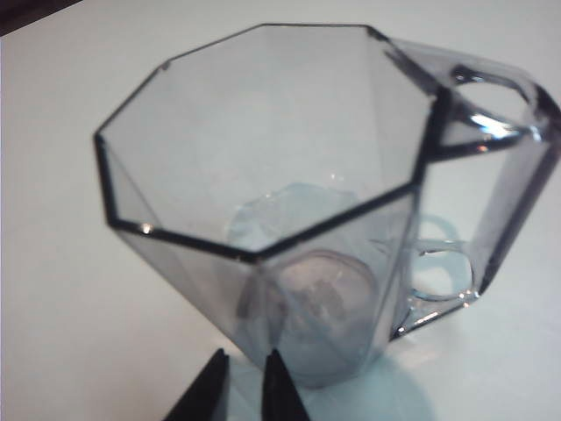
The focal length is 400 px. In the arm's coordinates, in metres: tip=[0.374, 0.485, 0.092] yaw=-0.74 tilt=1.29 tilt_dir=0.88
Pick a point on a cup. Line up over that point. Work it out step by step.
Cup: pixel (312, 161)
Spot straight below the gripper: below the picture
Error right in the picture ≈ 0.013 m
Error up in the picture ≈ 0.140 m
Picture right, in the arm's axes = (cos(yaw), sin(yaw)) = (cos(-0.74), sin(-0.74)) = (0.738, -0.674)
Picture up, in the arm's axes = (-sin(yaw), cos(yaw)) = (0.674, 0.738)
Move = error right · picture right + error up · picture up = 0.013 · (0.738, -0.674) + 0.140 · (0.674, 0.738) = (0.104, 0.095) m
New position = tip + move = (0.374, 0.485) + (0.104, 0.095) = (0.478, 0.580) m
Distance to move = √(0.104² + 0.095²) = 0.141 m
Lined up before moving (within 0.02 m)? 0.141 ≥ 0.02, so no
